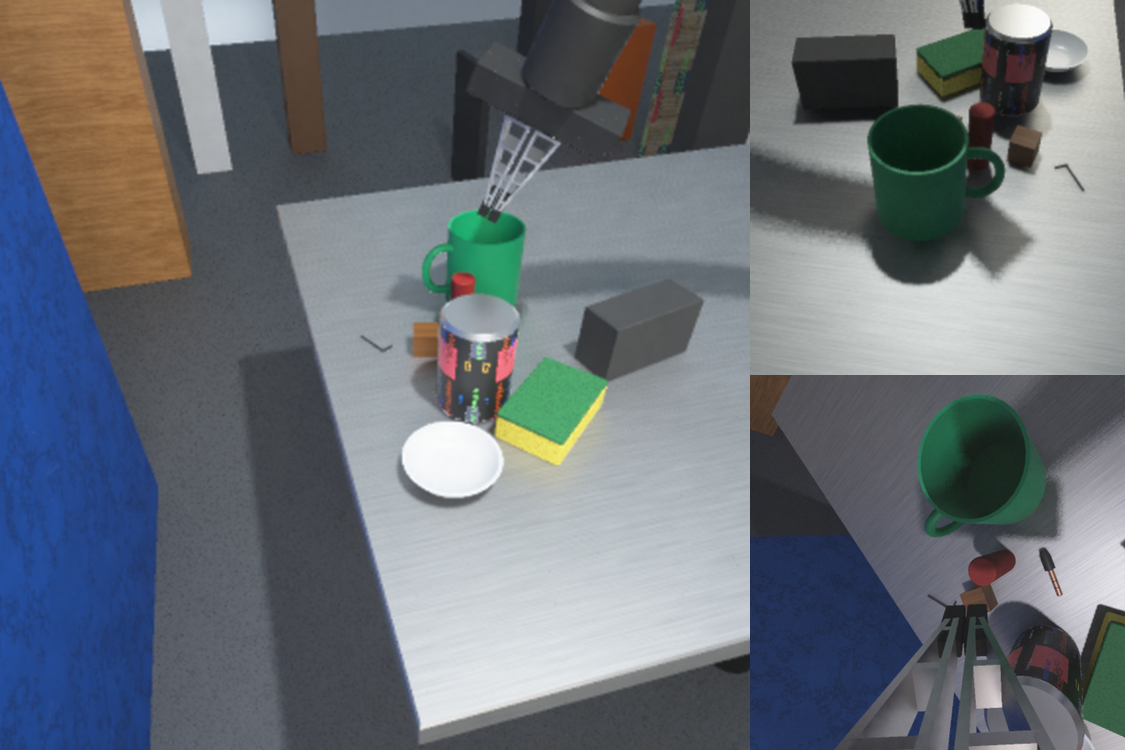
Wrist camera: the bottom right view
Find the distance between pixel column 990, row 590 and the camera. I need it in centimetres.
Maybe 27.8 centimetres.
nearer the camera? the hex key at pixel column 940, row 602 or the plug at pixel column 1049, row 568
The plug is closer to the camera.
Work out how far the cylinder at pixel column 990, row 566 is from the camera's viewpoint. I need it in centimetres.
Depth: 20.2 centimetres.
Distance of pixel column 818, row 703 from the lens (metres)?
Approximately 0.551 metres.
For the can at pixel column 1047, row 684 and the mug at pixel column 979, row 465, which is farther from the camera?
The mug is the more distant one.
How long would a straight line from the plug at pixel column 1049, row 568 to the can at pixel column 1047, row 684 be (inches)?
4.6 inches
